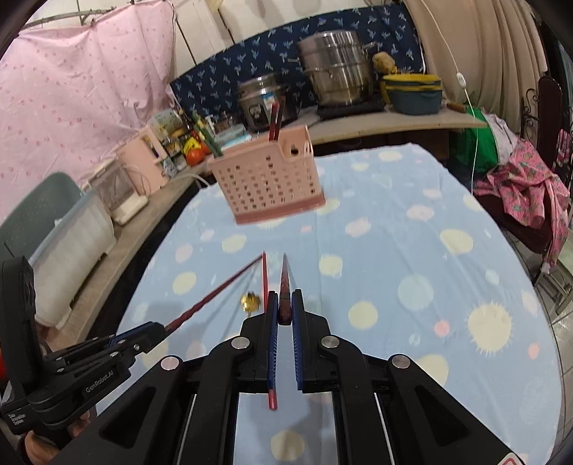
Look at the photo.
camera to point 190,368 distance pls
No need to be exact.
The camera is 60 millimeters from point 190,368.

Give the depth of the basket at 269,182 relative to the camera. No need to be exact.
Looks like 402 millimeters.

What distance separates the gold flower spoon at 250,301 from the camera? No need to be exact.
About 293 millimeters from the camera.

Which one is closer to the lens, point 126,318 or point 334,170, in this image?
That would be point 126,318.

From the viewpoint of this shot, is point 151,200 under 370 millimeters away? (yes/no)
No

